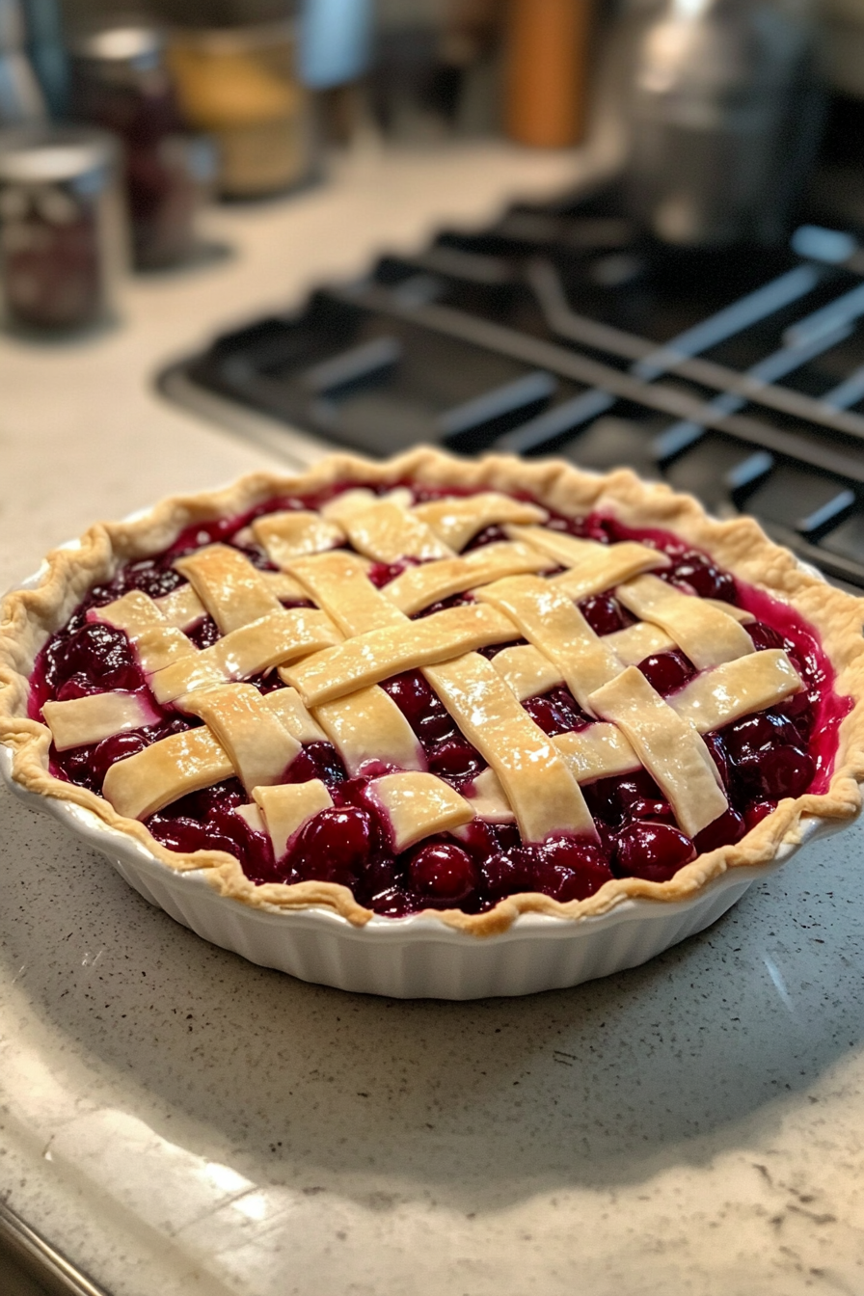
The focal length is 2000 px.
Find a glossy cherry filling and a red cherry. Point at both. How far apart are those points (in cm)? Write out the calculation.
Glossy cherry filling: at (483, 844), depth ~ 56.6 cm
Red cherry: at (652, 850), depth ~ 56.3 cm
Offset across the image ~ 4.7 cm
Depth offset = 56.6 - 56.3 = 0.3 cm
Distance = sqrt(offset across the image**2 + depth offset**2) = sqrt(4.7**2 + 0.3**2) = 4.7 cm
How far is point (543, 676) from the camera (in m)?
0.613
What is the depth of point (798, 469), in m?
0.781
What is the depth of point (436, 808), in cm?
56.6
